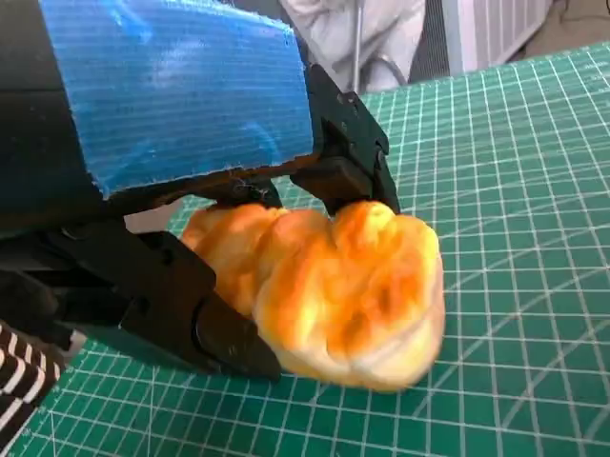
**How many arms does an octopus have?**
Eight arms

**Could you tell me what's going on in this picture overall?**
A black gripper with tape on it is closed around a golden-brown piece of bread, or something made to look like it. Below is a green mat with a white grid, and some whitish fabric is visible in the background.

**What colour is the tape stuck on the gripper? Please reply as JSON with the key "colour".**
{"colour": "blue"}

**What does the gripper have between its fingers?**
It is holding a lumpy, golden-brown bread roll or a lookalike.

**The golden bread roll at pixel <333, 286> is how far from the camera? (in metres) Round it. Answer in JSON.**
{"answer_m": 0.13}

